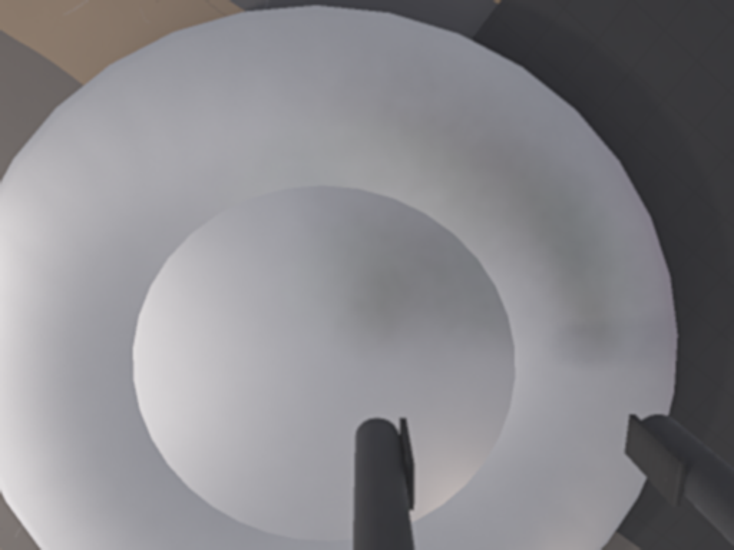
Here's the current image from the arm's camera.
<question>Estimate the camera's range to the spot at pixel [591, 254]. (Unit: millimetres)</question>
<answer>167 mm</answer>
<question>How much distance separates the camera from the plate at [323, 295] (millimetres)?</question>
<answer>178 mm</answer>
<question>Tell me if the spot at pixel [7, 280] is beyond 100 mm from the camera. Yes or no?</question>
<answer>yes</answer>
